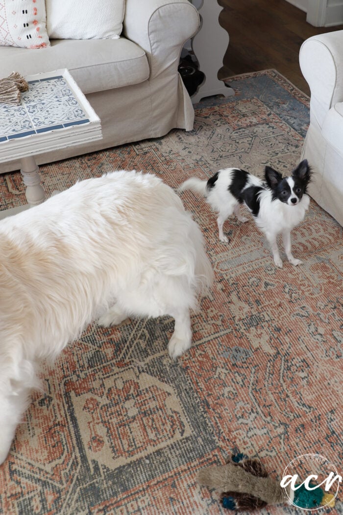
> Give me the depth of the dog toy at (256, 486).
1: 2.50 meters
2: 4.70 meters
3: 1.33 meters
4: 8.85 meters
3
